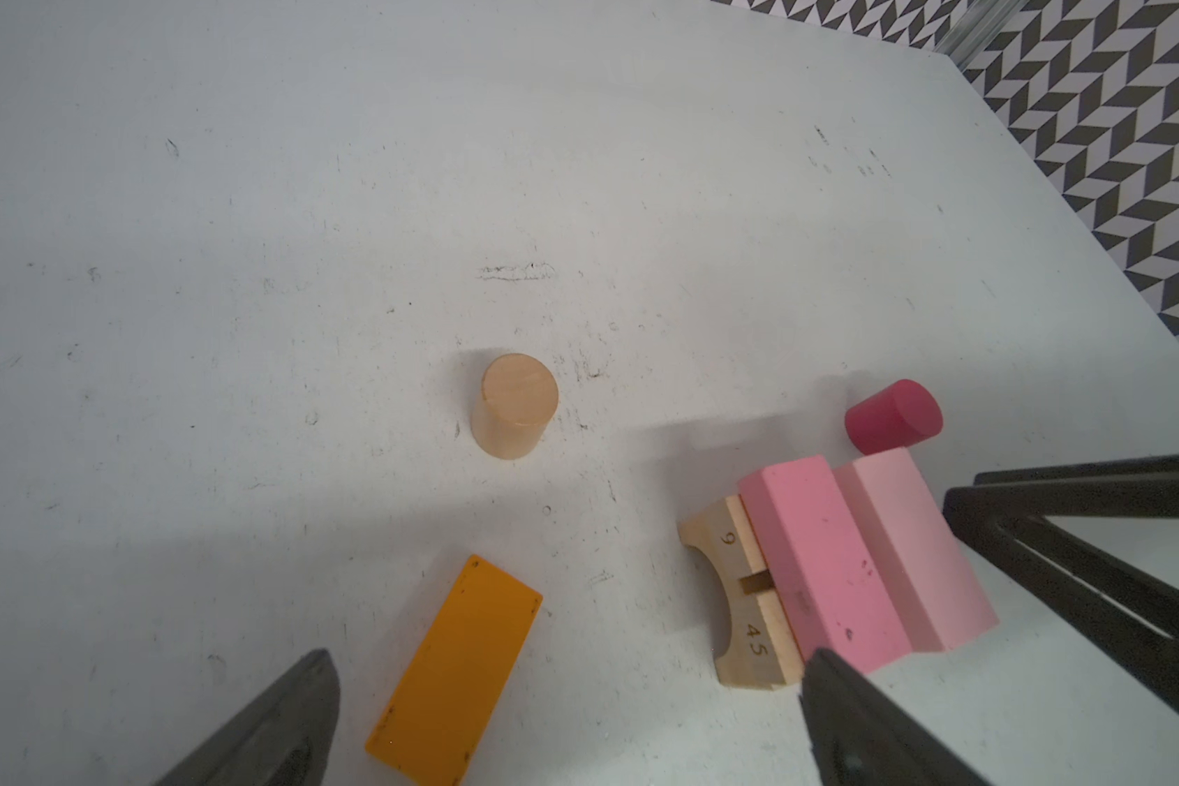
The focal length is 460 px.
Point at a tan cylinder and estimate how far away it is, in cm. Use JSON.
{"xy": [513, 406], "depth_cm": 17.0}
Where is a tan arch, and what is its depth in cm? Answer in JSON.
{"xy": [741, 602], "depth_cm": 16.3}
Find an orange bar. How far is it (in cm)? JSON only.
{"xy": [455, 669], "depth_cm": 14.3}
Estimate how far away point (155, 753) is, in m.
0.127
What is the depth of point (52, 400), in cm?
15.3
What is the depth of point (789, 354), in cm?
26.7
